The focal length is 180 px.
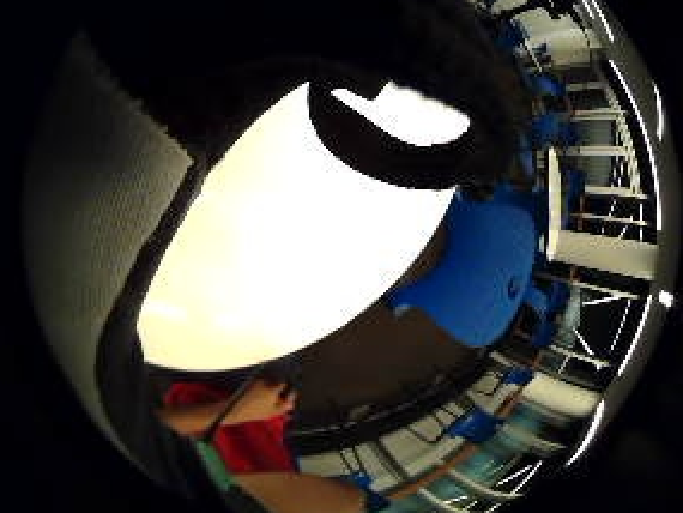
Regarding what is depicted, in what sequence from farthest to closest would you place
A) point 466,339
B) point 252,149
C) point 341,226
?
point 466,339, point 341,226, point 252,149

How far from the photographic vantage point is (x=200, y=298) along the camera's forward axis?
0.168 metres

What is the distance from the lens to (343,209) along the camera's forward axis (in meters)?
0.212

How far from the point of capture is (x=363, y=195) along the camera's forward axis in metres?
0.218

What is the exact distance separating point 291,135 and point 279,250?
0.423 ft

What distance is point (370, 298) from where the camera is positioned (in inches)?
10.16

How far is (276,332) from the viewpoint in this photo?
0.211 m

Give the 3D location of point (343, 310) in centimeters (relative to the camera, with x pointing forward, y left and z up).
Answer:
(24.3, -0.3, -7.4)

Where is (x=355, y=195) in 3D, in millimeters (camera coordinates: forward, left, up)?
(214, -18, 75)

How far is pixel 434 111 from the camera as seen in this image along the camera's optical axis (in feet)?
0.757

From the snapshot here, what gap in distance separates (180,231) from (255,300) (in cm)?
11.1

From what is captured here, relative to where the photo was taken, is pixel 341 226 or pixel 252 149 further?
pixel 341 226

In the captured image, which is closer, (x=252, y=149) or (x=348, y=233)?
(x=252, y=149)

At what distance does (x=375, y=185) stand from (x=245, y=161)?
0.517 ft

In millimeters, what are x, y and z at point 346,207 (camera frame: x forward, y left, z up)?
(213, -6, 59)

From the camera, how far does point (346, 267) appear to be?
0.229 metres

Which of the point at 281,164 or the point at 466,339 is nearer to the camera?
the point at 281,164

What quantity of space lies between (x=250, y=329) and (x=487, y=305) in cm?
53.2

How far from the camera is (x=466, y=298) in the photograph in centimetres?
42.9

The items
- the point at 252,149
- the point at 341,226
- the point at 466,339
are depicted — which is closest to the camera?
the point at 252,149

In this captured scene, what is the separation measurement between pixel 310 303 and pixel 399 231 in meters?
0.157

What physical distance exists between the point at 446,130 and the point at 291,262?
34.8cm

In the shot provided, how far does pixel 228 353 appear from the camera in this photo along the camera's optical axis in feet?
0.624
